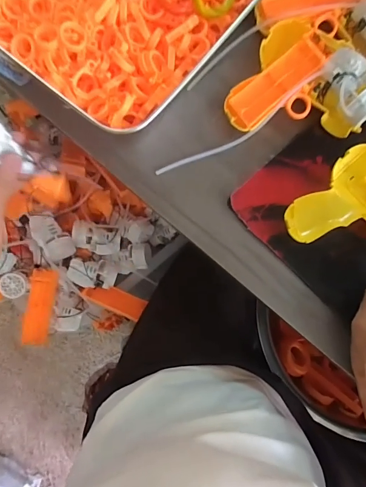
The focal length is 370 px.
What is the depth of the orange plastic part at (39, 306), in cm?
52.8
